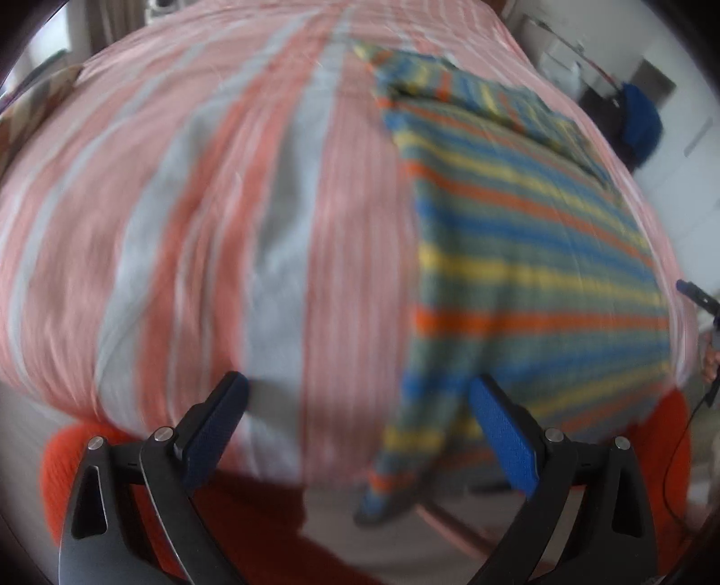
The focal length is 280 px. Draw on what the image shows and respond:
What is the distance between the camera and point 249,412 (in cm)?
9.0

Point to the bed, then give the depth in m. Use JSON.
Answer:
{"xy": [189, 216], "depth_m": 0.106}

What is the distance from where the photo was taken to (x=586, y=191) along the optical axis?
18.1 cm

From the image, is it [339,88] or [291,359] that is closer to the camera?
[291,359]

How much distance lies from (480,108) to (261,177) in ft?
0.671

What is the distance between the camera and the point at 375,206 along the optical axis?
0.403 feet

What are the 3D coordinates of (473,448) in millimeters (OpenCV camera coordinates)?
(52, 68, 105)

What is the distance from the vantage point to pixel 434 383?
0.335 ft

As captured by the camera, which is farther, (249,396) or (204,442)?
(249,396)

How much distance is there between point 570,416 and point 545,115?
0.388 metres

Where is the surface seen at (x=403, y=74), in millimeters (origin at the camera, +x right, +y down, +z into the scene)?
(44, -213, 199)

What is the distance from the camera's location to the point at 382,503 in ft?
0.308

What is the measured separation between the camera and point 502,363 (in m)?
0.110

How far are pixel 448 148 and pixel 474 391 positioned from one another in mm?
139

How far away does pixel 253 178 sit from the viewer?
0.390 feet

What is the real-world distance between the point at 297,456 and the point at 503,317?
0.105 m

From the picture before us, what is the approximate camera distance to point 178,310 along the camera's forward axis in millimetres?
92

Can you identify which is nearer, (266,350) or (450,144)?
(266,350)

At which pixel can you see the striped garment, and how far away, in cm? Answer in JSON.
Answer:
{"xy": [531, 251], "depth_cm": 13.0}
